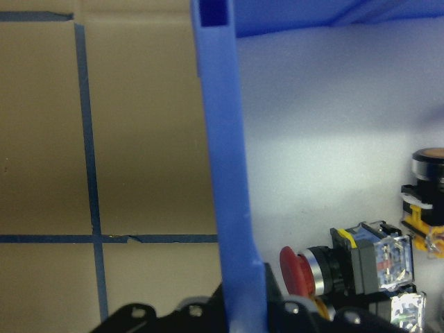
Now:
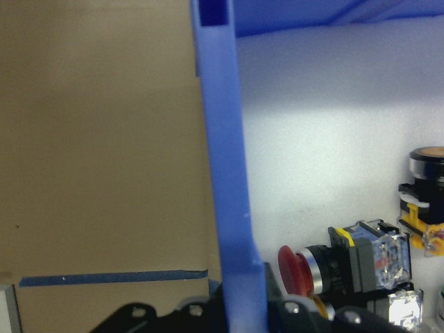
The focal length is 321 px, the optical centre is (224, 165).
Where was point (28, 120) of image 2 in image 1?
out of view
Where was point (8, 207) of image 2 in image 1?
out of view
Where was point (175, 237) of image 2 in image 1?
out of view
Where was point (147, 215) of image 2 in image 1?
out of view
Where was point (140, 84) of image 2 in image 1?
out of view
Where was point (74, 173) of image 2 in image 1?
out of view
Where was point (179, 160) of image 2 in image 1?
out of view
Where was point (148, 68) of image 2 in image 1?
out of view
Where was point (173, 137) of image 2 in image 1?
out of view
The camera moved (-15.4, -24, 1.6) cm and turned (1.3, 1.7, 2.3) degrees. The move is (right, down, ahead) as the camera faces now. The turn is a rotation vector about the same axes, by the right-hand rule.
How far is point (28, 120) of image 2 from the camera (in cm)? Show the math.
In image 1: out of view, so can't triangulate
Depth by eye ~ 28.2 cm
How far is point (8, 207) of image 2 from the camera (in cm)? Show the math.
In image 1: out of view, so can't triangulate
Depth by eye ~ 29.3 cm
